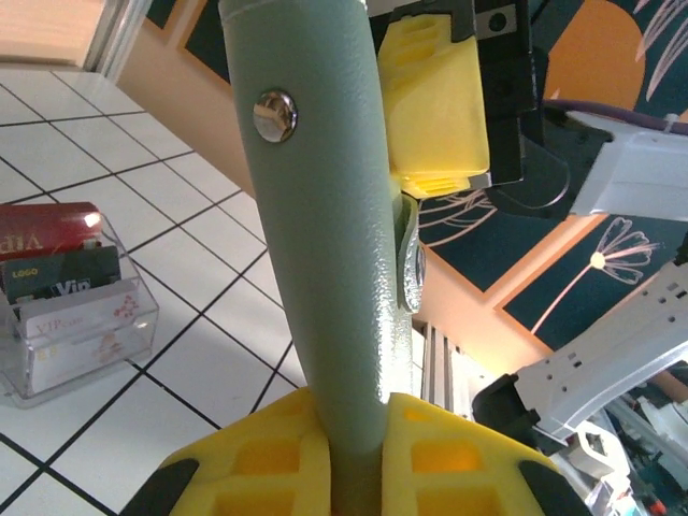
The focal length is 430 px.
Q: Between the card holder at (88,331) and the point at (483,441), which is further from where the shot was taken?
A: The card holder at (88,331)
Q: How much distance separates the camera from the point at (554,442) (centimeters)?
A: 42 cm
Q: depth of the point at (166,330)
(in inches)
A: 16 in
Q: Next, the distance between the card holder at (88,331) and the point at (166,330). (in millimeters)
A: 96 mm
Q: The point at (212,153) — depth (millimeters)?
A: 748 mm
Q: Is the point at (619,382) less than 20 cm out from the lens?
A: No
